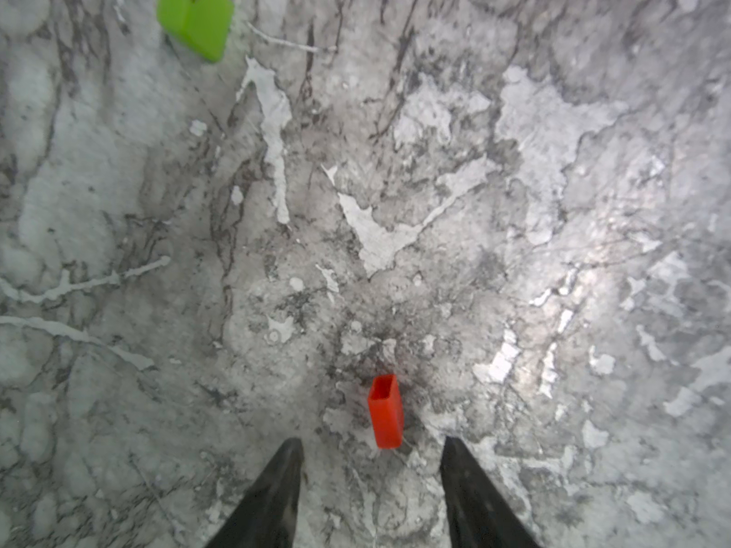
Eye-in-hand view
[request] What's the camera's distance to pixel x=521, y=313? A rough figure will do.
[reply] It's roughly 10 cm from the lens.
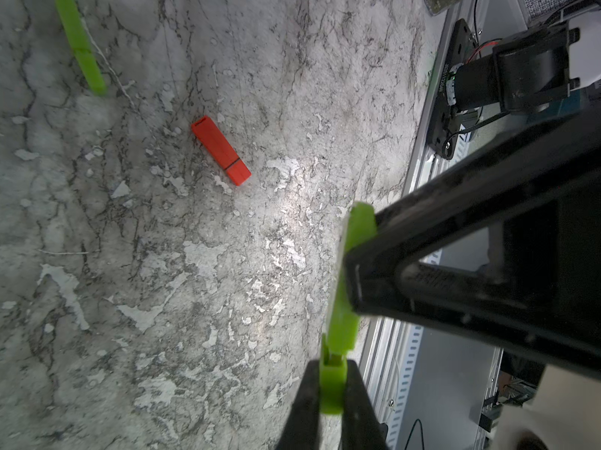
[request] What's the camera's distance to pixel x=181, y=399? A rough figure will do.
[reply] It's roughly 22 cm from the lens.
